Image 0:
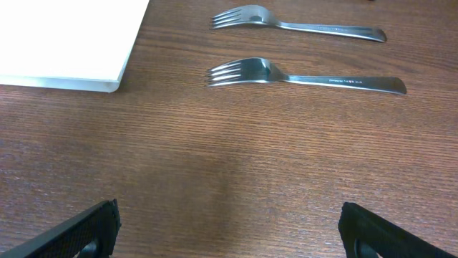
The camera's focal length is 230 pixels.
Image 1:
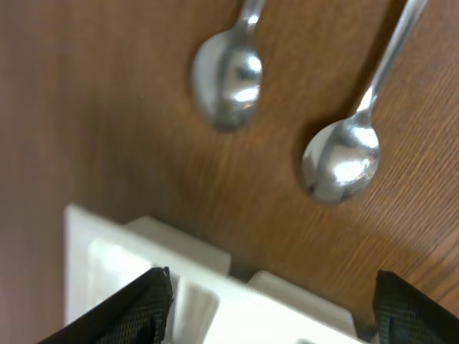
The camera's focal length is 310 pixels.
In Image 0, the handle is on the right.
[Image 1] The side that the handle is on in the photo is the right.
